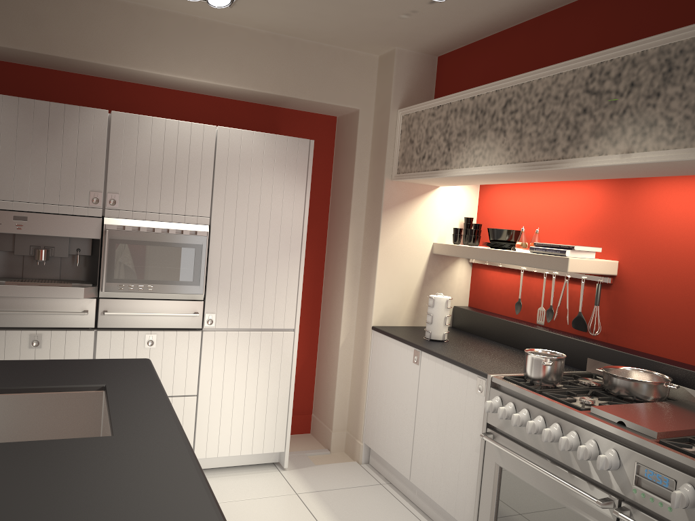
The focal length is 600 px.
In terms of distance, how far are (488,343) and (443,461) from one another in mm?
913

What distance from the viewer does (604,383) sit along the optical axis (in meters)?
2.91

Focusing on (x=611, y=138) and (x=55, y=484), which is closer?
(x=55, y=484)

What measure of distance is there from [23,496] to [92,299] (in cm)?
231

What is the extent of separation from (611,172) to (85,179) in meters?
2.83

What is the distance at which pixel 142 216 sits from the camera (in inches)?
143

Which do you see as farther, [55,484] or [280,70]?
[280,70]

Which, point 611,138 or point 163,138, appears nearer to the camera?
point 611,138

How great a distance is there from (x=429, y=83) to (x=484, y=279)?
150 cm

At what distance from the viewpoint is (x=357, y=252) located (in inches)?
180

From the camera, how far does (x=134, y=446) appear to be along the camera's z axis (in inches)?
68.3

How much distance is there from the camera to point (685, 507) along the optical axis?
2043 mm

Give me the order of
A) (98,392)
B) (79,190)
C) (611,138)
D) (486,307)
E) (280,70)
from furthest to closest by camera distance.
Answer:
(486,307) > (280,70) > (79,190) > (611,138) > (98,392)

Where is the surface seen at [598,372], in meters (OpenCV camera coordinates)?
(1.39, 0.64, 3.33)

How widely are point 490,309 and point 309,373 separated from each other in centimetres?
157

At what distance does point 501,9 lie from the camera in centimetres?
338

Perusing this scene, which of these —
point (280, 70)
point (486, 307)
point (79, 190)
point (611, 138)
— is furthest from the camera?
point (486, 307)

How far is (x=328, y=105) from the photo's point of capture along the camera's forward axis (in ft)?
14.6

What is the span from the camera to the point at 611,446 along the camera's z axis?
2390 millimetres

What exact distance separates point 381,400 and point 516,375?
4.17ft

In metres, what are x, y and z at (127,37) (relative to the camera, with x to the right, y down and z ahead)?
(-1.38, -1.38, 3.78)

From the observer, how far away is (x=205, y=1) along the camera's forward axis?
3.63 metres

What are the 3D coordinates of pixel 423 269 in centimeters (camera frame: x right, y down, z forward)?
(57, 9, 449)
